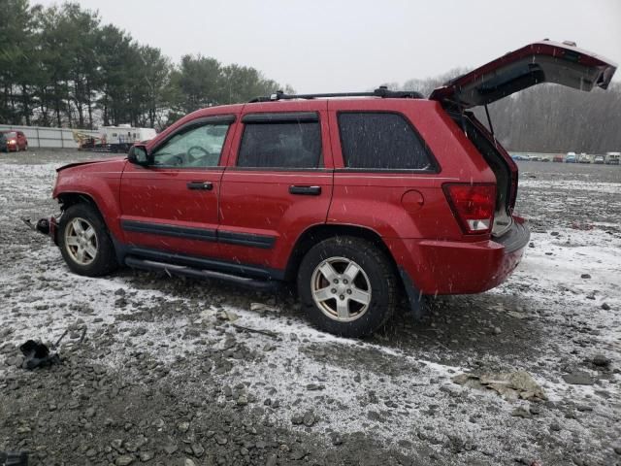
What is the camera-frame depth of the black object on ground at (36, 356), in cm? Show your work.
Opposite edges: (21, 353), (58, 353)
Physical span across the line of sight ≈ 25.3 cm
Span in pixels = 58 - 21 = 37 px
Focal length ≈ 440 px
Distance = focal length × physical span / span in pixels = 440 × 25.3 / 37 = 300.9 cm
